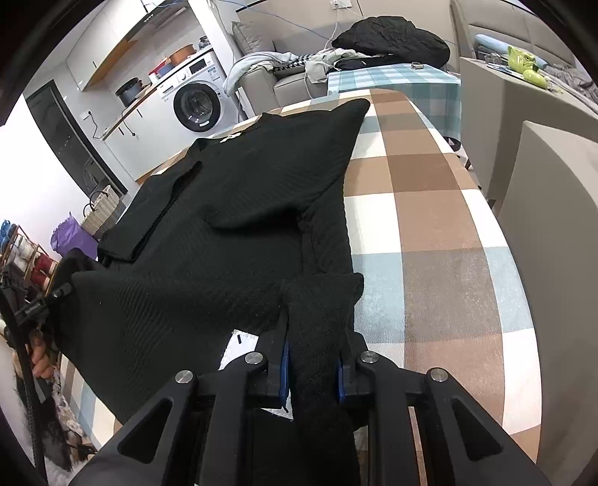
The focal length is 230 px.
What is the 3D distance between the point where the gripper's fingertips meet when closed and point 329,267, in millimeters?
46

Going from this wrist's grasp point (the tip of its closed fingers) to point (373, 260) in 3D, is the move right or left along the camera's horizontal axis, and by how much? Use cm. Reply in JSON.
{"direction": "right", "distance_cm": 5.0}

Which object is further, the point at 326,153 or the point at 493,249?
the point at 326,153

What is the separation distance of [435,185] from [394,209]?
0.191ft

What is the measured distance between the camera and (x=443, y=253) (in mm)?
157

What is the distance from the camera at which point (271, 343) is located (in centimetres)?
8.7

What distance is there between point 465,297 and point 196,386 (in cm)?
16.6

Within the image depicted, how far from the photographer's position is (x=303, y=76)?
52.40 inches

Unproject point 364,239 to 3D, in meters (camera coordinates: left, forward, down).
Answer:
(-0.047, 0.189, -0.014)

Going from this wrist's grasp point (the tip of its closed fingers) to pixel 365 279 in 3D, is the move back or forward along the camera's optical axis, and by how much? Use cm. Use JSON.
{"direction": "forward", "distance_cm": 3.9}

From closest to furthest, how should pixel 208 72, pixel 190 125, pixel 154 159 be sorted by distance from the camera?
1. pixel 208 72
2. pixel 190 125
3. pixel 154 159

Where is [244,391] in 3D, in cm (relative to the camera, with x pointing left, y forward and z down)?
(2.0, 6.0, 4.2)

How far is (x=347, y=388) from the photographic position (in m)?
0.064

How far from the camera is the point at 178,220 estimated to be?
27.6 cm

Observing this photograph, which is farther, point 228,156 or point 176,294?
point 228,156

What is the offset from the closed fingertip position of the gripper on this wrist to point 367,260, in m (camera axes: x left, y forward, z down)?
(-0.045, 0.048, -0.034)

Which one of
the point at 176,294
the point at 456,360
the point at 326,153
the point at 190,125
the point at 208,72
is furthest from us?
the point at 190,125

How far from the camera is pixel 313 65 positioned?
1.190 metres

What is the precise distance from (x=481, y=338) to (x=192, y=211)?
0.335 metres

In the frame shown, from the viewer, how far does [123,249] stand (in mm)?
286

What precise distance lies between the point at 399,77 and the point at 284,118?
861mm

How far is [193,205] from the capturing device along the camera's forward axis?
0.934 ft

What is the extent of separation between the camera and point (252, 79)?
1.307 m

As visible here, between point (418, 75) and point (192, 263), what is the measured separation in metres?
1.291

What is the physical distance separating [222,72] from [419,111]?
6.699ft

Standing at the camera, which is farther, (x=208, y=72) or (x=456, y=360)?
(x=208, y=72)

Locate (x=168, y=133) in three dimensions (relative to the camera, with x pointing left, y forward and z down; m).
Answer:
(1.618, 2.003, -1.421)
